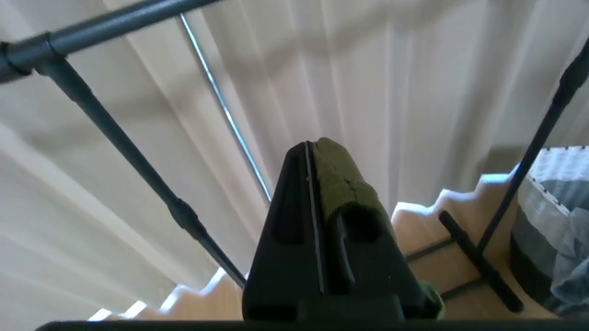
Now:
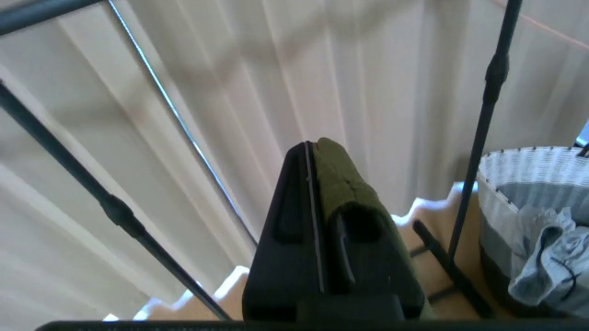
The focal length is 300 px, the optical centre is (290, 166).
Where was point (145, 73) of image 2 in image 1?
[200, 66]
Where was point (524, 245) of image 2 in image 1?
[574, 248]
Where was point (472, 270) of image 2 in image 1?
[500, 263]
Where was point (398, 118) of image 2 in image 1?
[441, 112]
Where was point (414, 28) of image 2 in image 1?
[473, 20]
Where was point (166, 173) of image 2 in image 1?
[204, 165]
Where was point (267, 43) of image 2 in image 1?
[323, 35]
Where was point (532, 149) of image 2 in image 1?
[582, 147]
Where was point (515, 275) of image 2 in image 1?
[560, 275]
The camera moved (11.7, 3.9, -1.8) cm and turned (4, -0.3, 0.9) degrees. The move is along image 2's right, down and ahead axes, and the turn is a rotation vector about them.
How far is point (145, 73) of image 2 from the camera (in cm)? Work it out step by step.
Match in image 1: (200, 66)
Lens distortion: small
Corrected for the turn = (200, 66) rotated by (-4, 0.3, -0.9) degrees = (202, 90)
Parallax in x = 202 − 145 = 57 px
Pixels from centre = 202 − 290 = -88 px
Depth = (focal length × move right − pixels from centre × move ahead) / parallax = (300 × 11.7 − (-88) × (-1.8)) / 57 = (3510 − 158.4) / 57 = 3351.6 / 57 = 58.8 cm
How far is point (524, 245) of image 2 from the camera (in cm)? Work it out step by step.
Match in image 1: (574, 248)
Lens distortion: small
Corrected for the turn = (574, 248) rotated by (-4, 0.3, -0.9) degrees = (585, 267)
Parallax in x = 585 − 524 = 61 px
Pixels from centre = 585 − 290 = 295 px
Depth = (focal length × move right − pixels from centre × move ahead) / parallax = (300 × 11.7 − 295 × (-1.8)) / 61 = (3510 − (-531)) / 61 = 4041 / 61 = 66.2 cm
